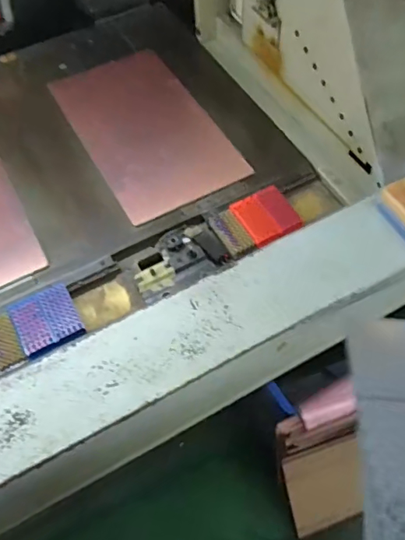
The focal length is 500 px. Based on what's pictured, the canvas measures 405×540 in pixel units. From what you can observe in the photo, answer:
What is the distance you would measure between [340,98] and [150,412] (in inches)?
28.12

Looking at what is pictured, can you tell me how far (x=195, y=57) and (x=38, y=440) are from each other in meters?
1.024

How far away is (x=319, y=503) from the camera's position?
134.0cm

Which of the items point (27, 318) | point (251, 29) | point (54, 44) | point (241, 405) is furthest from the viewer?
point (241, 405)

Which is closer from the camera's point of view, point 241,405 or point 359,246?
point 359,246

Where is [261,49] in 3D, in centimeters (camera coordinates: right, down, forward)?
(14.2, -52.8, 120.9)

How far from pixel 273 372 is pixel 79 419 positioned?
37.3 centimetres

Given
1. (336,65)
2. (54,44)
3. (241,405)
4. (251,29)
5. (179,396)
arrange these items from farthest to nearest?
(241,405) → (54,44) → (251,29) → (336,65) → (179,396)

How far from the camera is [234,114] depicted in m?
1.253

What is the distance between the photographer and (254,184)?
42.18 inches

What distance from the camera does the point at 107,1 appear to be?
1.463 meters

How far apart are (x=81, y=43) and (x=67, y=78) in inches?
5.96

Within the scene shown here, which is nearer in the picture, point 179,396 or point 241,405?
point 179,396

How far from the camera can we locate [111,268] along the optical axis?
987 millimetres

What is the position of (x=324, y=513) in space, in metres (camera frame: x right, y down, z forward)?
(0.335, 0.669, 1.333)

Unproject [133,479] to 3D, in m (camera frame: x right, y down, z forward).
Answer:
(-0.216, 0.660, 1.544)

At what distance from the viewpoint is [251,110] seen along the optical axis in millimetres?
1232

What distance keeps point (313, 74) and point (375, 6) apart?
0.572 ft

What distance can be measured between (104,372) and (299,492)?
0.840 metres

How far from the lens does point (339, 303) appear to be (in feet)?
2.826

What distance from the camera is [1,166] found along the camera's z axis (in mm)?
1102

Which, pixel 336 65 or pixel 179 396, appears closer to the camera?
pixel 179 396

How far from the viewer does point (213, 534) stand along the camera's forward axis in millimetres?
1554
